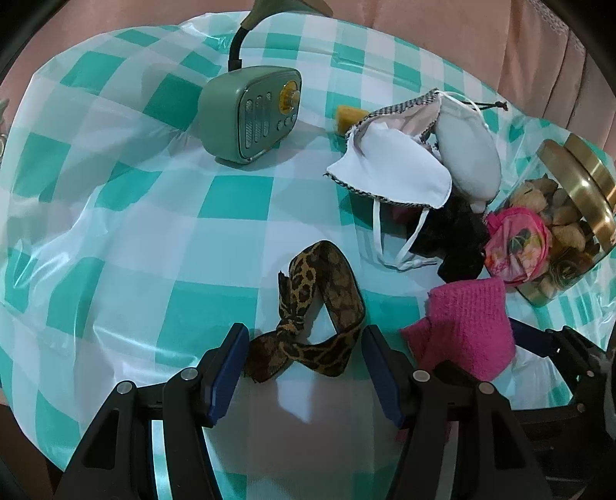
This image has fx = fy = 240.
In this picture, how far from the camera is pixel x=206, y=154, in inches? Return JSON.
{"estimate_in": 8.3}
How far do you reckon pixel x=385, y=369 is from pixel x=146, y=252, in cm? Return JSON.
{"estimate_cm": 16.1}
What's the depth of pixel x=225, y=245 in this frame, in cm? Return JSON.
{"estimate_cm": 15.8}
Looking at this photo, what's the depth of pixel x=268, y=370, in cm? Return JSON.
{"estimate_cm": 11.3}
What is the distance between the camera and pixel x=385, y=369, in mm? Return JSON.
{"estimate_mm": 83}
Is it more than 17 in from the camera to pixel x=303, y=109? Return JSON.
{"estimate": false}
